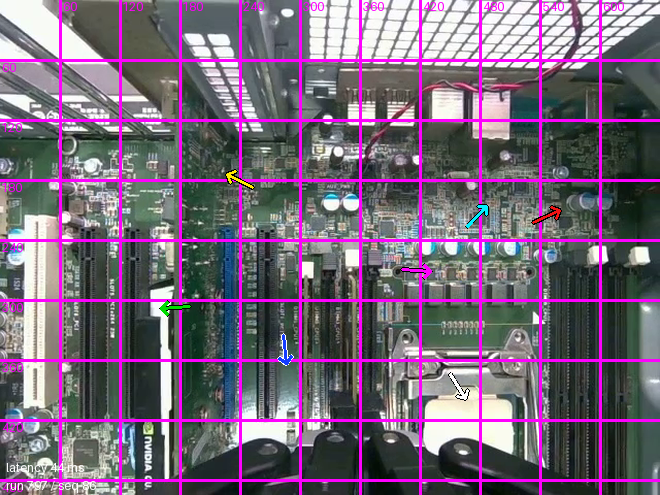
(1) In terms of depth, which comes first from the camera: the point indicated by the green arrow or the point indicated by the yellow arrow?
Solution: the point indicated by the green arrow
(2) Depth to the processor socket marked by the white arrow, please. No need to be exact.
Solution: 194 millimetres
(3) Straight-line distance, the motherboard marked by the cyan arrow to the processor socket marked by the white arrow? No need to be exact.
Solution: 94 millimetres
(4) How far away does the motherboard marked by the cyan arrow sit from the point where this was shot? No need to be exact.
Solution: 202 millimetres
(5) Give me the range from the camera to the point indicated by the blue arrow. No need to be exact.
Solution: 197 millimetres
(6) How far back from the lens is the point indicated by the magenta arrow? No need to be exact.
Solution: 200 millimetres
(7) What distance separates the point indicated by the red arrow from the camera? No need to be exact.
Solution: 203 millimetres
